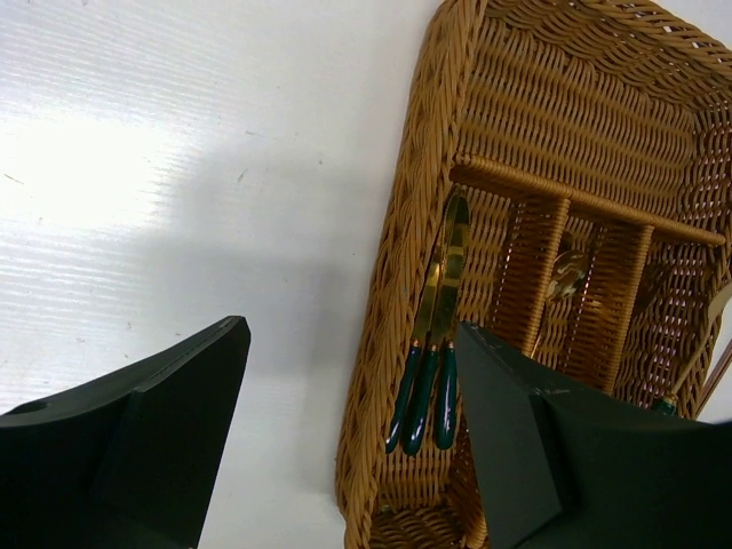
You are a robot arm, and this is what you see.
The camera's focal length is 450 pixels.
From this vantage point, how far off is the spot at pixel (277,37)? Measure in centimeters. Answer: 26.3 centimeters
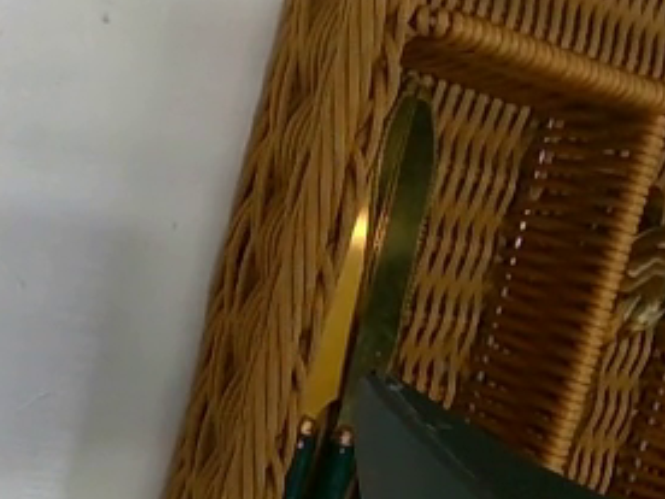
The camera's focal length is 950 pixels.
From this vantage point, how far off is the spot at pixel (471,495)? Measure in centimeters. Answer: 9.7 centimeters
